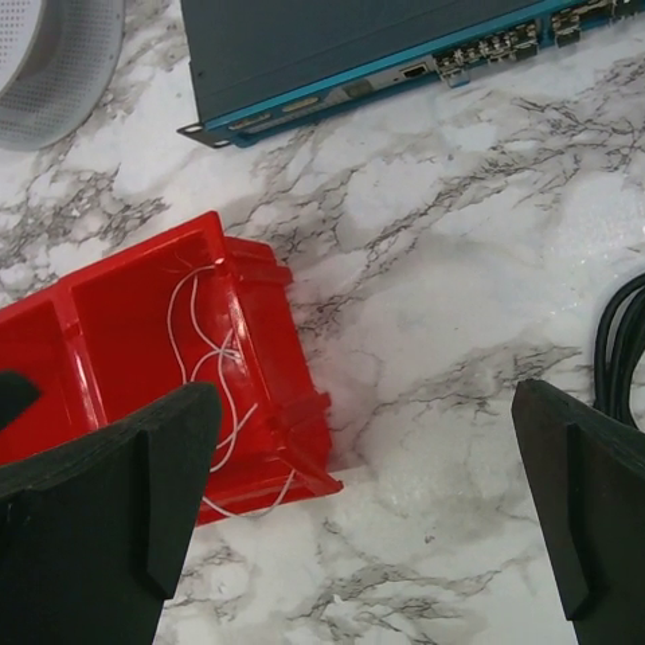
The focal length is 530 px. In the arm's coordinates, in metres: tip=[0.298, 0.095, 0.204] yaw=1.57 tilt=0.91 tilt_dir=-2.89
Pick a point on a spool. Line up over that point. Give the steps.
Spool: at (14, 73)
Where the gripper would land: (470, 356)
Offset right in the image ≈ -0.293 m
Offset up in the image ≈ 0.193 m
Image right, in the arm's axes = (cos(yaw), sin(yaw)) = (cos(1.57), sin(1.57)) = (0.001, 1.000)
Image up, in the arm's axes = (-sin(yaw), cos(yaw)) = (-1.000, 0.001)
Move = offset right × image right + offset up × image up = -0.293 × (0.001, 1.000) + 0.193 × (-1.000, 0.001) = (-0.193, -0.293) m
Target = tip + move = (0.298, 0.095) + (-0.193, -0.293) = (0.105, -0.198) m
Length of the move = √((-0.193)² + (-0.293)²) = 0.351 m
Lined up already (within 0.02 m)? 0.351 ≥ 0.02, so no
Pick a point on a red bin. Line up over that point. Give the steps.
Red bin: at (89, 336)
Where the gripper would land: (470, 356)
Offset right in the image ≈ -0.222 m
Offset up in the image ≈ 0.015 m
Image right, in the arm's axes = (cos(yaw), sin(yaw)) = (cos(1.57), sin(1.57)) = (0.001, 1.000)
Image up, in the arm's axes = (-sin(yaw), cos(yaw)) = (-1.000, 0.001)
Move = offset right × image right + offset up × image up = -0.222 × (0.001, 1.000) + 0.015 × (-1.000, 0.001) = (-0.015, -0.222) m
Target = tip + move = (0.298, 0.095) + (-0.015, -0.222) = (0.283, -0.127) m
Length of the move = √((-0.015)² + (-0.222)²) = 0.223 m
Lined up already (within 0.02 m)? 0.223 ≥ 0.02, so no
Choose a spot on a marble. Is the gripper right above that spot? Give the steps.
Marble: at (458, 229)
Where the gripper would land: (470, 356)
Offset right in the image ≈ -0.006 m
Offset up in the image ≈ 0.079 m
Image right, in the arm's axes = (cos(yaw), sin(yaw)) = (cos(1.57), sin(1.57)) = (0.001, 1.000)
Image up, in the arm's axes = (-sin(yaw), cos(yaw)) = (-1.000, 0.001)
Move = offset right × image right + offset up × image up = -0.006 × (0.001, 1.000) + 0.079 × (-1.000, 0.001) = (-0.079, -0.006) m
Target = tip + move = (0.298, 0.095) + (-0.079, -0.006) = (0.219, 0.089) m
Length of the move = √((-0.079)² + (-0.006)²) = 0.079 m
Lined up (within 0.02 m)? 0.079 ≥ 0.02, so no
